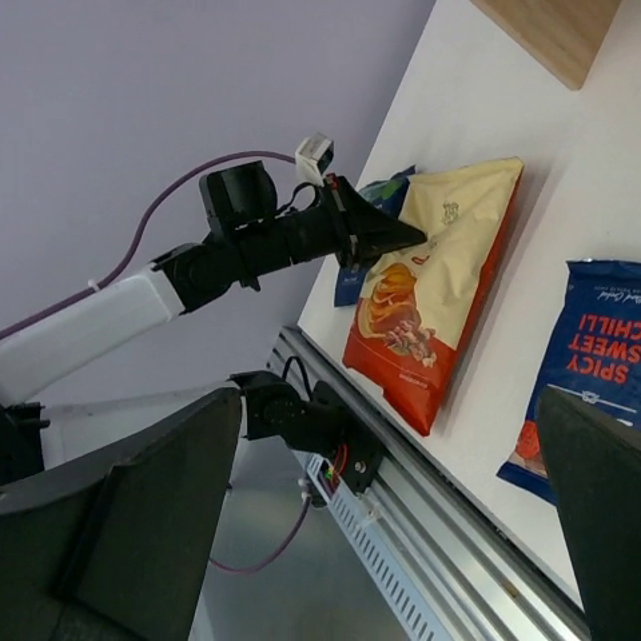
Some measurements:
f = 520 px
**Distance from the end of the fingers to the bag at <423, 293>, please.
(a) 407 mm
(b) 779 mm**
(a) 407 mm

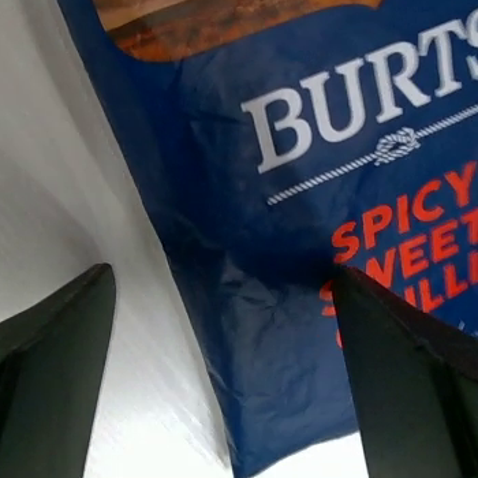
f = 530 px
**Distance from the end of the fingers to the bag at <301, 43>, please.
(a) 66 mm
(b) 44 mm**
(a) 66 mm

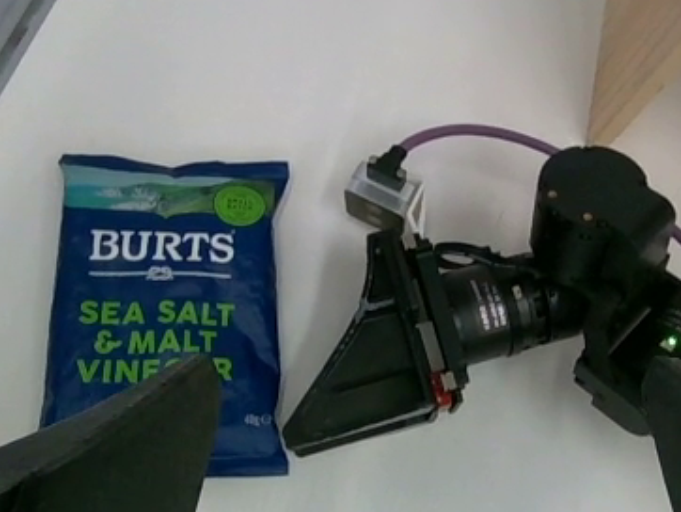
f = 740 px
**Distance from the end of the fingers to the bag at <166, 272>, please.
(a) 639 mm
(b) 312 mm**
(b) 312 mm

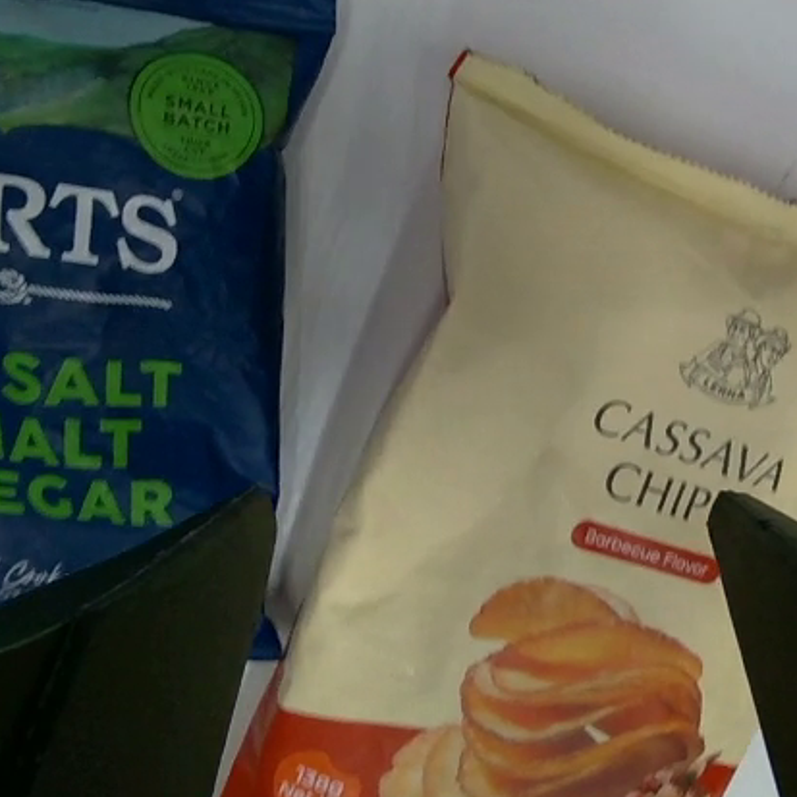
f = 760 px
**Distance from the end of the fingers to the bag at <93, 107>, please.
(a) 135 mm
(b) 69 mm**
(a) 135 mm

